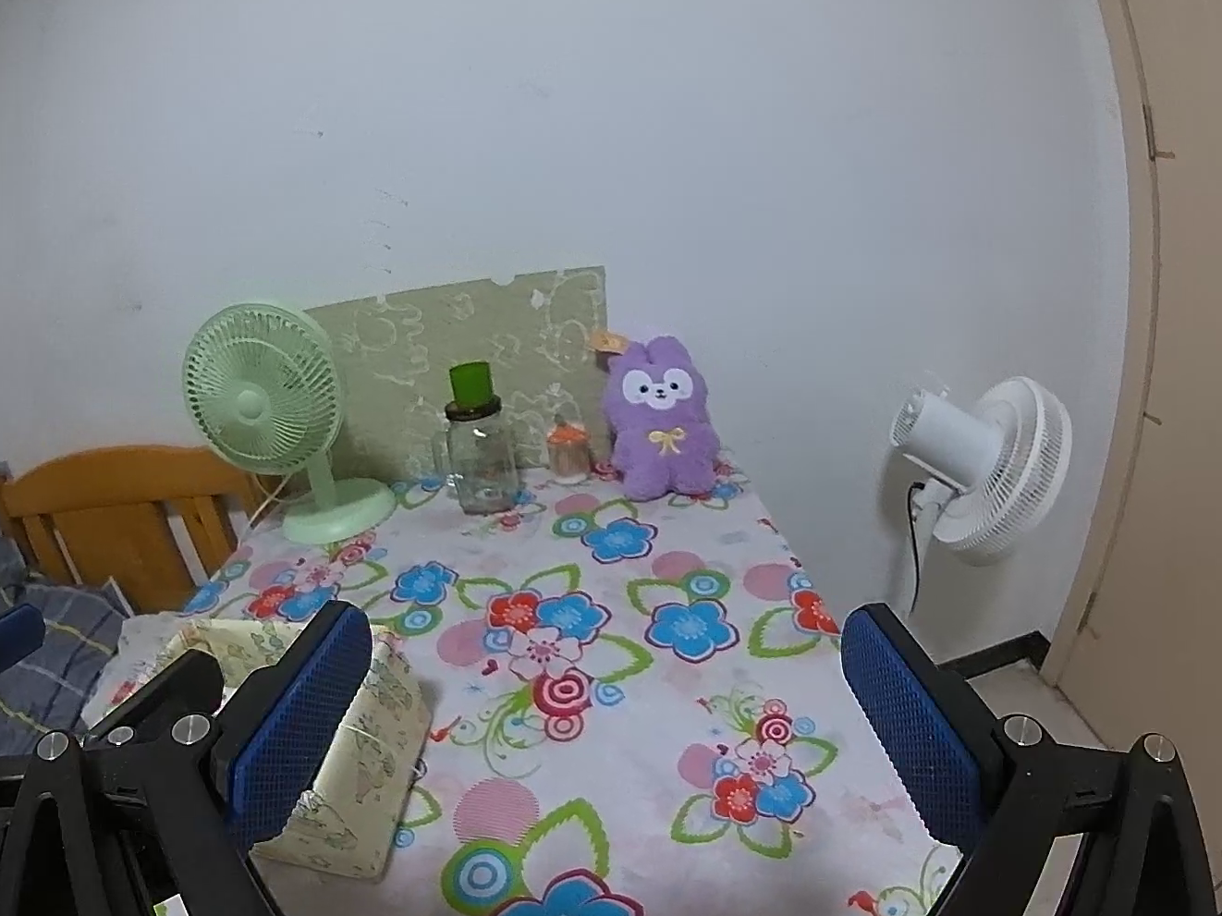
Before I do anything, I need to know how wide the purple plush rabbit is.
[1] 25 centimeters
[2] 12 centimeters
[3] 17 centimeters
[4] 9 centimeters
[2]
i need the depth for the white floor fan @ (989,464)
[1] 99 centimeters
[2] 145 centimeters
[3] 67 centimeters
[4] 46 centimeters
[3]
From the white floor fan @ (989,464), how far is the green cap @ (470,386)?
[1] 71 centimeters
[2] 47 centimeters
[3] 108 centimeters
[1]
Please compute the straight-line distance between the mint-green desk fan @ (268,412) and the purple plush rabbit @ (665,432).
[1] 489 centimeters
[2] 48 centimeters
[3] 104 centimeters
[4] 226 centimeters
[2]
